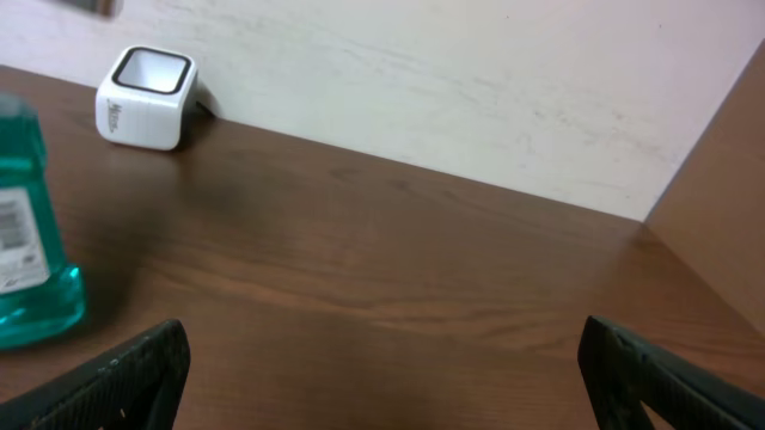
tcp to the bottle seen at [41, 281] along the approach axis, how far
11 cm.
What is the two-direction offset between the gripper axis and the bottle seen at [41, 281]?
Left 20 cm, then down 6 cm.
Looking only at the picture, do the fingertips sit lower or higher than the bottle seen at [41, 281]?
Lower.
